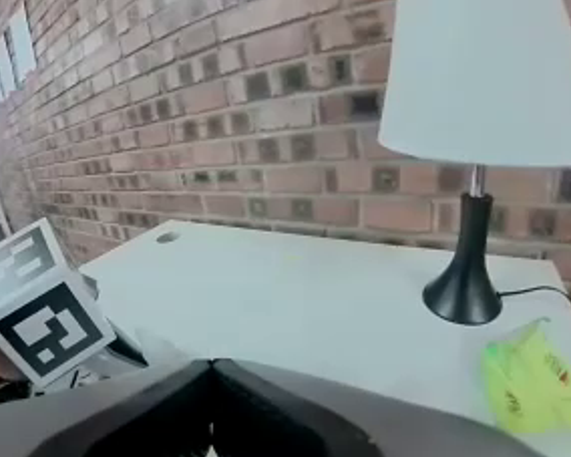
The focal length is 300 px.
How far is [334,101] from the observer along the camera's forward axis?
0.482 metres

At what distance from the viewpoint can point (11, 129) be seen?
111.9 centimetres

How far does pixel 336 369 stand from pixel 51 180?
136.1 cm

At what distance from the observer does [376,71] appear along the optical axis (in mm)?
436

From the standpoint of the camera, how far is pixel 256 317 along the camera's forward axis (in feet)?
1.249

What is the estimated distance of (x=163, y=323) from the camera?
37.6 cm

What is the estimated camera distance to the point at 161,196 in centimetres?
75.8

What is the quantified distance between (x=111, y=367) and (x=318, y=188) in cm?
44.5

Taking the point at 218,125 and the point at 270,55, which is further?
the point at 218,125

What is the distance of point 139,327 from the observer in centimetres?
36.9

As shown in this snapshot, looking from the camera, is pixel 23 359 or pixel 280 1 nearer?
pixel 23 359

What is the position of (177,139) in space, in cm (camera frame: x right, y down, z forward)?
(-24.6, -20.9, 65.7)

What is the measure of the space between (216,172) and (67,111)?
0.671 meters

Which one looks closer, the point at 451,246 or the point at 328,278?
the point at 328,278

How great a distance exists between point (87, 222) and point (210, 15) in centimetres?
92.8

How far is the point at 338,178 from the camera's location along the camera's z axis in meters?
0.534

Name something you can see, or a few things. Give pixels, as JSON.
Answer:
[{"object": "green packet", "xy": [535, 377]}, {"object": "white-shaded lamp", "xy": [491, 55]}]

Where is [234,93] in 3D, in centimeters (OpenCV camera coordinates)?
(-9.2, -26.1, 54.8)
